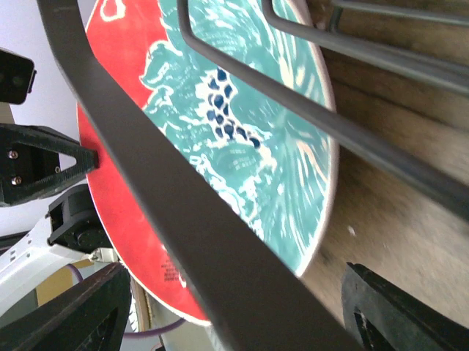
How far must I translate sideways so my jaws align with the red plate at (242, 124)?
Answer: Right by 0.002 m.
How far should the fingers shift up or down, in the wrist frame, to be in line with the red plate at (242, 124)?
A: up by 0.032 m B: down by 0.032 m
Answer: A
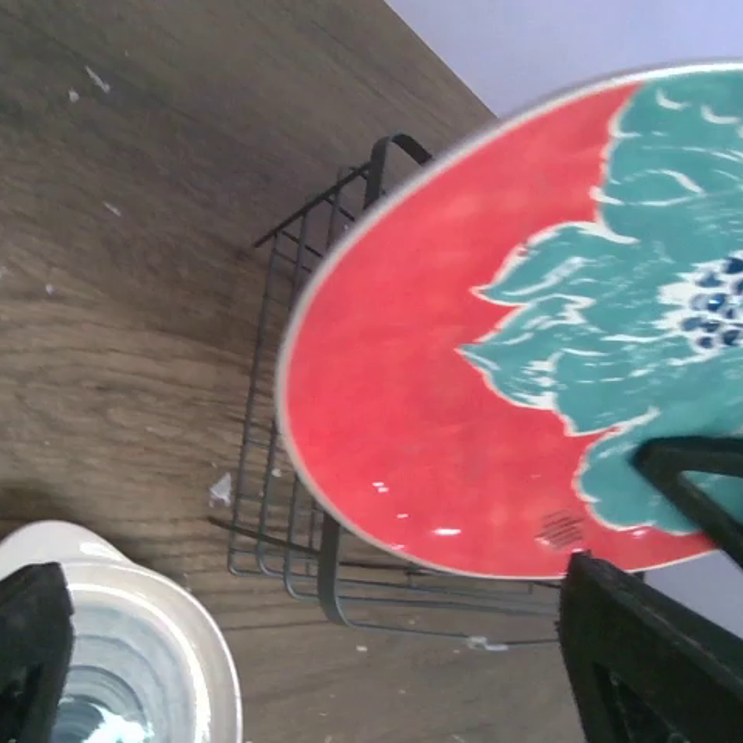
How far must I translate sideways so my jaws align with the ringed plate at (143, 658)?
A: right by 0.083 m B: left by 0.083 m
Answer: B
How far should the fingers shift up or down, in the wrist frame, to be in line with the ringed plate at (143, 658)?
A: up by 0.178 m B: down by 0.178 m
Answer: B
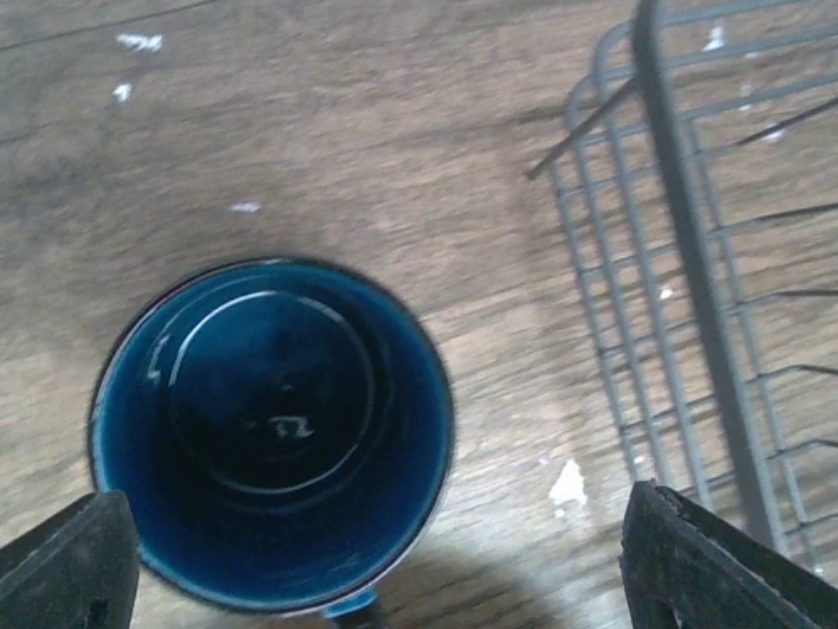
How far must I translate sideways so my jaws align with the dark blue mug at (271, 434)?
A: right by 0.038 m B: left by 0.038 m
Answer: B
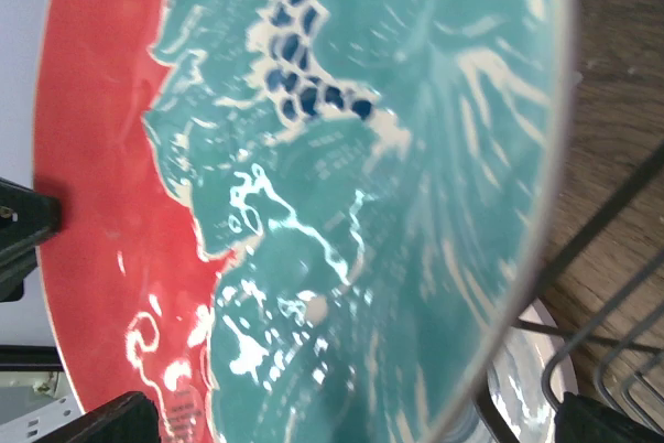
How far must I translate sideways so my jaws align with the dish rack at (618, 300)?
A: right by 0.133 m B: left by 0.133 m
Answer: A
